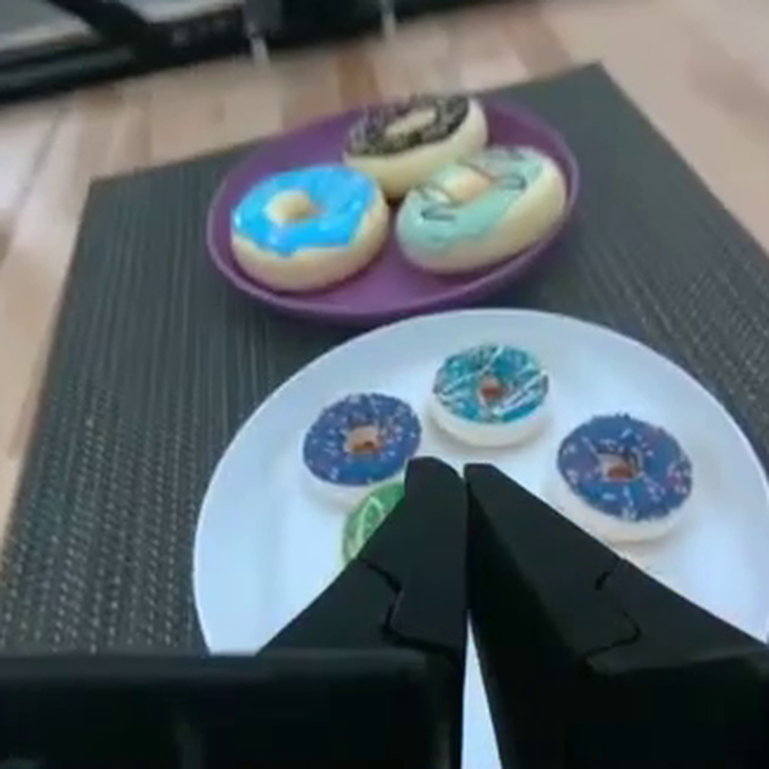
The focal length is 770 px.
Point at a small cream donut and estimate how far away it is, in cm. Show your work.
Position in the image: (309, 224)
Edges: (234, 253), (383, 203)
Size in the image = sqrt((383 - 234)**2 + (253 - 203)**2) = 157 px
Physical size ~ 7.9 cm
Distance from the camera = focal length * physical size / size in the image = 770 * 7.9 / 157 = 38.7 cm
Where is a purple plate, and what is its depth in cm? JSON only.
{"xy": [393, 299], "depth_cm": 37.0}
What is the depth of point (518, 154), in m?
0.38
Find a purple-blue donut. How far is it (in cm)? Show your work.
Position in the image: (363, 440)
Edges: (304, 439), (419, 439)
Size in the image = 419 - 304 = 115 px
Physical size ~ 4.6 cm
Distance from the camera = focal length * physical size / size in the image = 770 * 4.6 / 115 = 30.8 cm
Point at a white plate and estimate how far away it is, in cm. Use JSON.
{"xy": [269, 527], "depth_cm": 28.8}
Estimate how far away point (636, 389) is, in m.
0.30
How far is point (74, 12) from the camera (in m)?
0.61
